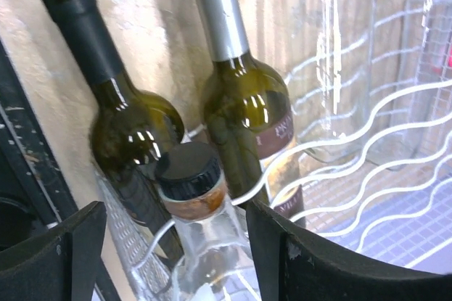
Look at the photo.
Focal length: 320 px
<question>In a depth image where larger numbers mean farther from the camera, which would have the larger value, the black cap at (187, 172) or the wine bottle at (244, 99)?
1. the wine bottle 2. the black cap</question>
<answer>1.</answer>
<question>If the camera fired its flash, would the wine bottle at (244, 99) catch less of that light than the black cap at (187, 172)?
1. no 2. yes</question>
<answer>2.</answer>
